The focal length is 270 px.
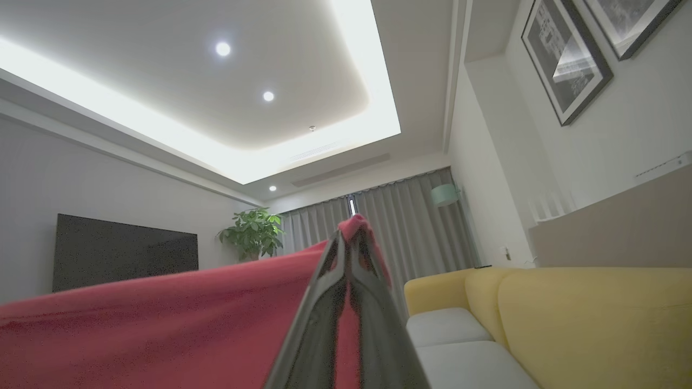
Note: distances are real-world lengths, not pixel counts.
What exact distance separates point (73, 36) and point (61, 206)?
1178 mm

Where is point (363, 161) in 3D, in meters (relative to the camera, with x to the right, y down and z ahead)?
(0.231, -0.765, 3.722)

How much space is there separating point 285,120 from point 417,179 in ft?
6.623

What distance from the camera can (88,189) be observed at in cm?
208.4

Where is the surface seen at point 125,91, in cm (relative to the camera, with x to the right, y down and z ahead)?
(-181.2, -102.0, 210.9)

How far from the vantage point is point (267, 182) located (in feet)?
12.622

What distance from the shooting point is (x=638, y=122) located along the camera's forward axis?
0.927 metres

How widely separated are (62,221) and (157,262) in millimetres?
765

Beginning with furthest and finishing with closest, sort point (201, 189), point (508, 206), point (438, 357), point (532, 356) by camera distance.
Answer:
1. point (201, 189)
2. point (508, 206)
3. point (438, 357)
4. point (532, 356)

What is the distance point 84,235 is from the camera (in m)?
1.912

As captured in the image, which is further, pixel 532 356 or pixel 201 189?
pixel 201 189

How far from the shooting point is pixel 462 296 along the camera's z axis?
8.333ft

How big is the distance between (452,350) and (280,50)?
230.9cm

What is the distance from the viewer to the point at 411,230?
3.724 metres

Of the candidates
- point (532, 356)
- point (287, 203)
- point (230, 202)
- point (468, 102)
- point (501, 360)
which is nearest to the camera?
point (532, 356)

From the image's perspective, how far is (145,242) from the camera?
7.676 ft

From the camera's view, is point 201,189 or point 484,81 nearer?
point 484,81

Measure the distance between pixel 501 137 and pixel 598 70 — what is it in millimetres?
752

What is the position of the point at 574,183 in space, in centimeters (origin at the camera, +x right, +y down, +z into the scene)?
(125.6, -17.6, 143.1)

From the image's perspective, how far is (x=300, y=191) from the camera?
168.16 inches

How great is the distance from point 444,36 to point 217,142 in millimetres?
2502

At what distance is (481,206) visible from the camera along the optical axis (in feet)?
8.251

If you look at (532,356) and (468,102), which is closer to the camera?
(532,356)
